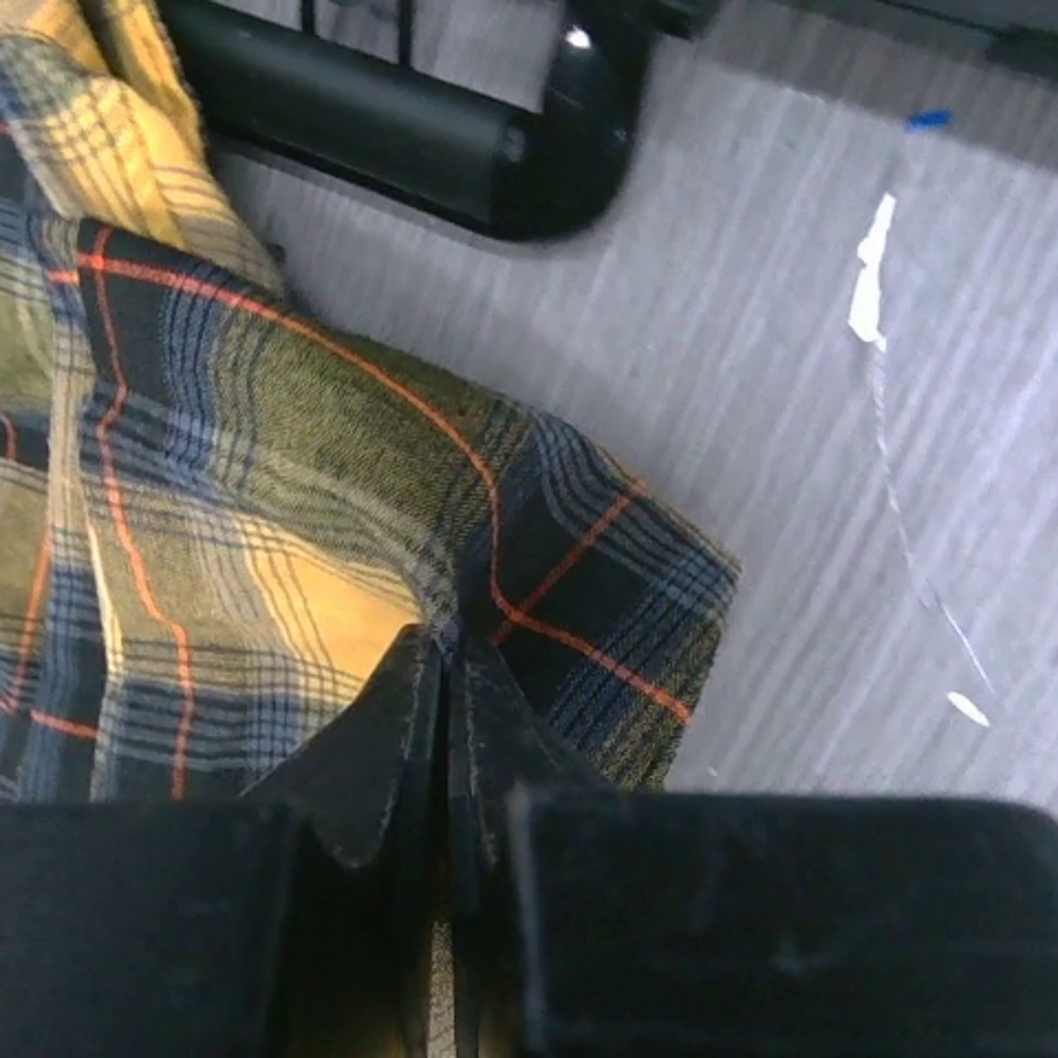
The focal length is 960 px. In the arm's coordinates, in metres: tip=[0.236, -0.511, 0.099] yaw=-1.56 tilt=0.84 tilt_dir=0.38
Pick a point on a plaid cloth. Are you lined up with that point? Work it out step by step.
Plaid cloth: pixel (1, 519)
Spot straight below the gripper: (565, 581)
Error right in the image ≈ -0.150 m
Error up in the image ≈ 0.011 m
Image right, in the arm's axes = (cos(yaw), sin(yaw)) = (cos(-1.56), sin(-1.56)) = (0.011, -1.000)
Image up, in the arm's axes = (-sin(yaw), cos(yaw)) = (1.000, 0.011)
Move = error right × image right + error up × image up = -0.150 × (0.011, -1.000) + 0.011 × (1.000, 0.011) = (0.009, 0.150) m
Goal = tip + move = (0.236, -0.511) + (0.009, 0.150) = (0.245, -0.361) m
Length of the move = √(0.009² + 0.150²) = 0.150 m
Lined up (within 0.02 m)? 0.150 ≥ 0.02, so no
